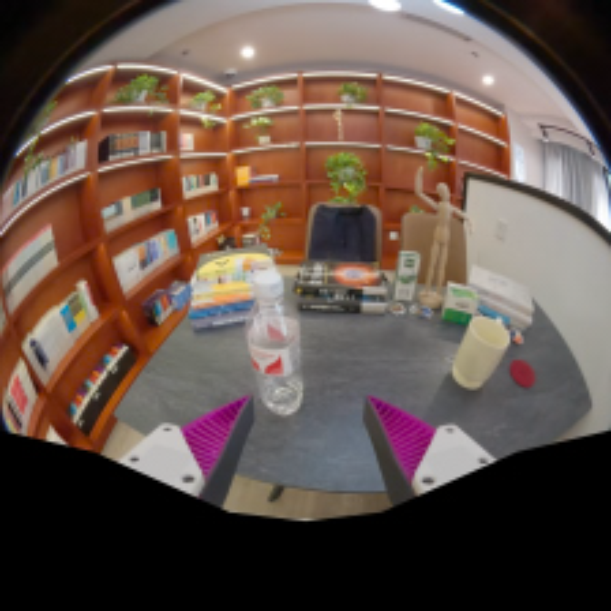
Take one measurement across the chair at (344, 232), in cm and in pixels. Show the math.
Actual size ~ 35.9 cm
Edges: (310, 231), (381, 235)
Apparent size = sqrt((381 - 310)**2 + (235 - 231)**2) = 71 px
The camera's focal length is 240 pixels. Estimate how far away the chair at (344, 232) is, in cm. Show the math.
Distance = focal length * actual size / apparent size = 240 * 35.9 / 71 = 121.4 cm
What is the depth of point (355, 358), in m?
0.447
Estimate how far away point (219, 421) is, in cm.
11.5
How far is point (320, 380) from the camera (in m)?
0.404
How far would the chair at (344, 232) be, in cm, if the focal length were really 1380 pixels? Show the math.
Distance = focal length * actual size / apparent size = 1380 * 35.9 / 71 = 697.8 cm
